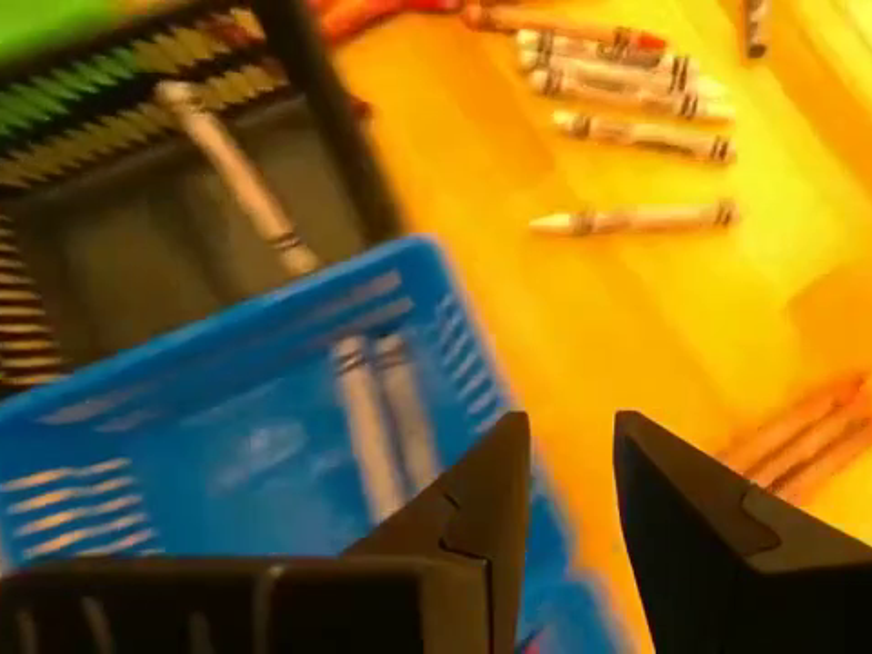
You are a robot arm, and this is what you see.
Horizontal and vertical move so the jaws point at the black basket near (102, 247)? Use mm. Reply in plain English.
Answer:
You point straight at the black basket after moving 179 millimeters to the left and 4 millimeters up.
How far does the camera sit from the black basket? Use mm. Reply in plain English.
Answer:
The distance between the lens and the black basket is 233 millimeters.
